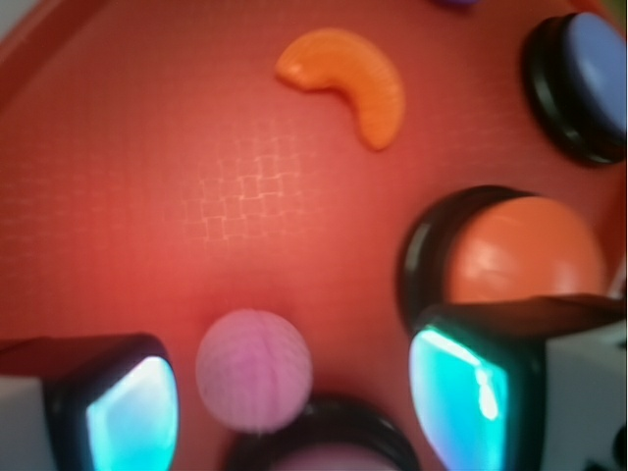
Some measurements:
Prompt: the depth at the surface at (251, 110)?
Response: Maybe 16.1 cm.

Prompt: Camera distance of the surface at (321, 65)?
Response: That's 15.6 cm.

Prompt: Depth to the surface at (47, 182), please.
Response: About 15.1 cm.

Prompt: How far is the surface at (202, 135) from me, looking through this camera?
Response: The depth is 15.9 cm.

Prompt: Compute the depth of the surface at (307, 261) in camera coordinates.
Response: Depth: 15.9 cm.

Prompt: Estimate how far from the lens the surface at (97, 202) is.
Response: It's about 15.3 cm away.

Prompt: distance camera the surface at (220, 48)
Response: Its depth is about 16.2 cm.

